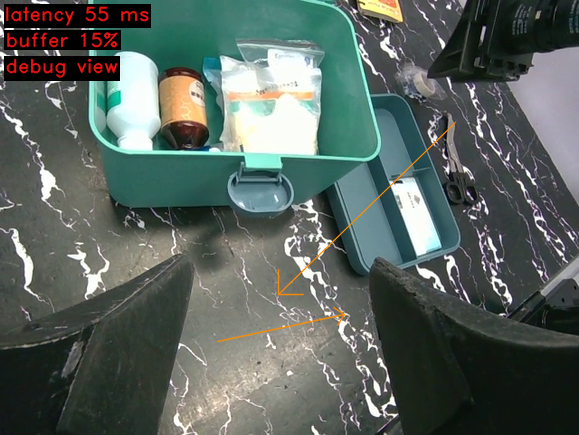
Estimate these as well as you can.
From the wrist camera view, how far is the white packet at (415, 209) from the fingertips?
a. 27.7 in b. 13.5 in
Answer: b
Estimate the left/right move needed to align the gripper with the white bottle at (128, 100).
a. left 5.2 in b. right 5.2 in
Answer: a
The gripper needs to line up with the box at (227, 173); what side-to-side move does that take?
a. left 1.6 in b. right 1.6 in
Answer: a
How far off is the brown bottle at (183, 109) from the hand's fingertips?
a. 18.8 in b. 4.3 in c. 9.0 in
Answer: c
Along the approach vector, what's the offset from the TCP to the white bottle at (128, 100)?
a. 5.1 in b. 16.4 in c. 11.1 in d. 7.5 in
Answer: d
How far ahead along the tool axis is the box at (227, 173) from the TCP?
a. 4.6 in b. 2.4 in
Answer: a
